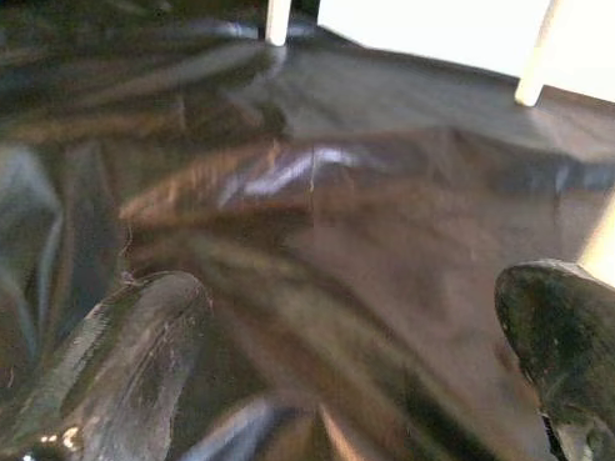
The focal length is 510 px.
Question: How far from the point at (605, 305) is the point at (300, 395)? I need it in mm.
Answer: About 114 mm

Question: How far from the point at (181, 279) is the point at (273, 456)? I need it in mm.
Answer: About 88 mm

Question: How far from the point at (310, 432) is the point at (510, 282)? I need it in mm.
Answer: About 91 mm

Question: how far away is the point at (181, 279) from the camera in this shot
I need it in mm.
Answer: About 89 mm

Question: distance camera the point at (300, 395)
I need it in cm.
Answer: About 16.6 cm

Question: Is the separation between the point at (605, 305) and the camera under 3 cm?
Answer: No

